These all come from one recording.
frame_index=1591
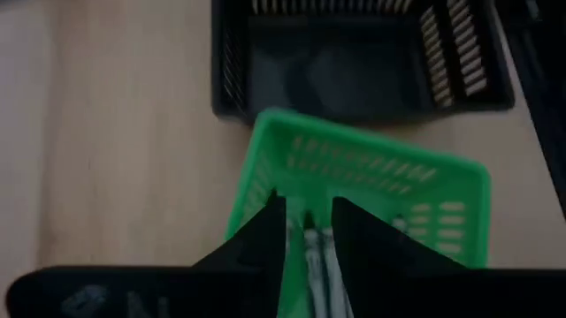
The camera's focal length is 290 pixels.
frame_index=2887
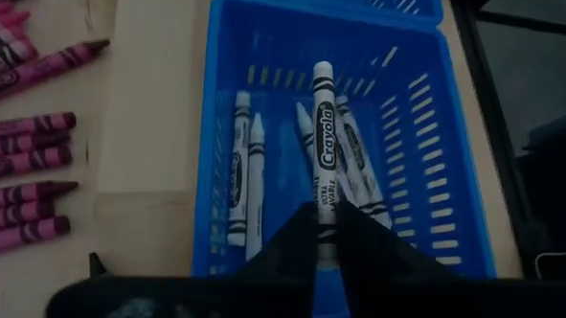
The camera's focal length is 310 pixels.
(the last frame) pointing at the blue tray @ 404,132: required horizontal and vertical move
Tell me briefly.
Just 4.7 cm right and 1.3 cm up.

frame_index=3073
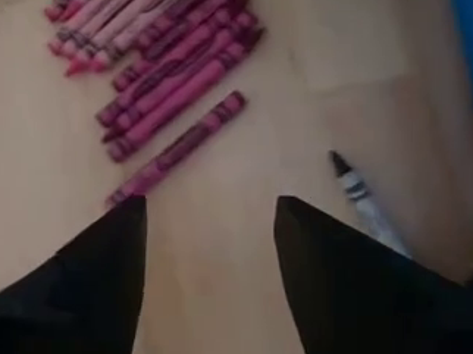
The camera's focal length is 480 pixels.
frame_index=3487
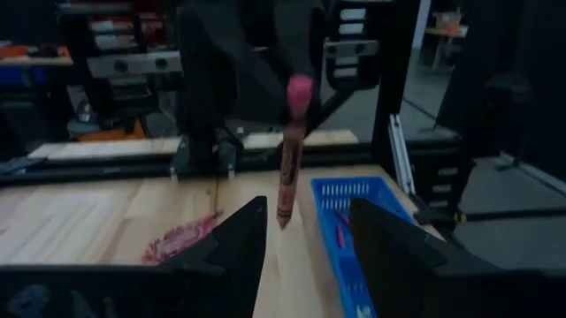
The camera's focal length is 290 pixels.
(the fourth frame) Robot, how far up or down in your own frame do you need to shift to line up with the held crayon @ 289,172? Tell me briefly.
0.3 cm up in the wrist view.

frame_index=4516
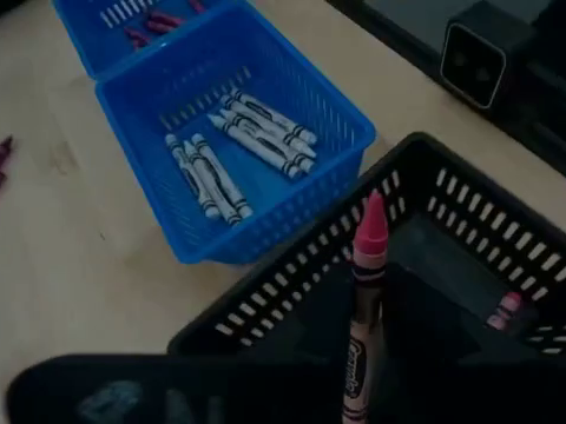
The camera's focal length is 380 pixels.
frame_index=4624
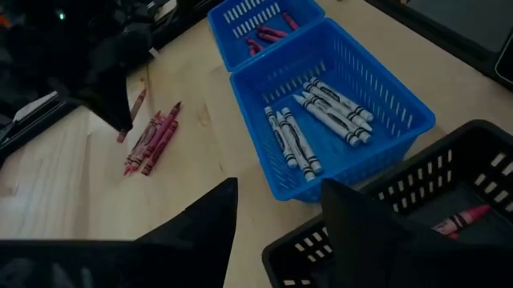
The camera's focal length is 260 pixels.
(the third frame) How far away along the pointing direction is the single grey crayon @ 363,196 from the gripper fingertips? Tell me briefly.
Roughly 7.3 cm ahead of the tips.

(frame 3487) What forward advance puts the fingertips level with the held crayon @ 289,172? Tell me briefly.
3.1 cm or so.

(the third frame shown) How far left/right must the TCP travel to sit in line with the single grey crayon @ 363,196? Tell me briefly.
It's 6.6 cm right.

